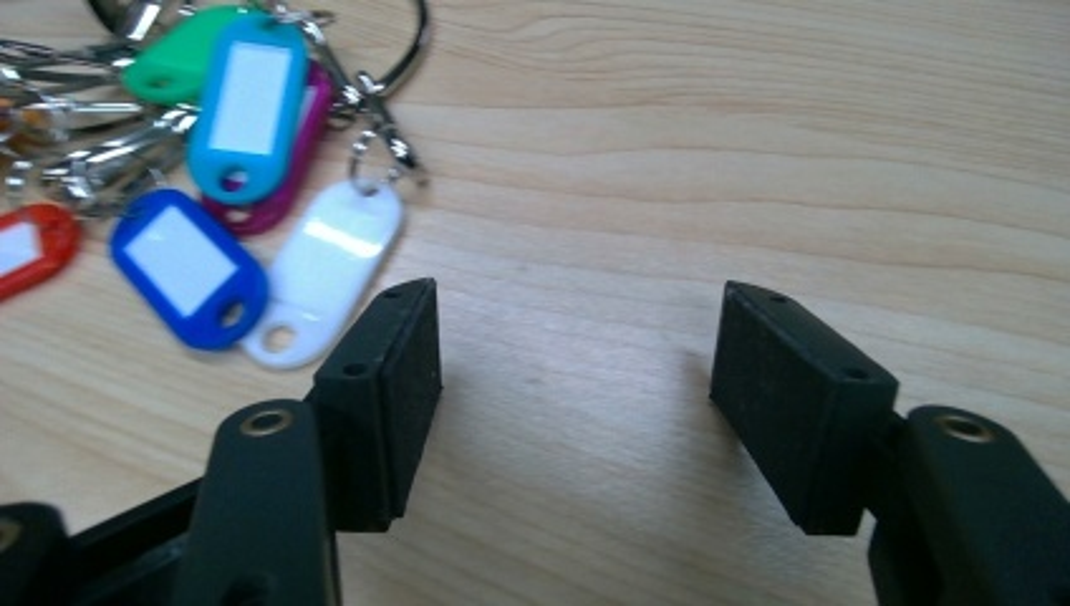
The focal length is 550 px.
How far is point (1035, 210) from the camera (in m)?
0.130
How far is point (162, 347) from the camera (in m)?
0.113
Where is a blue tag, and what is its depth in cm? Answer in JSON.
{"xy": [182, 261], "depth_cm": 11.7}
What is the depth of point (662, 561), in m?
0.095
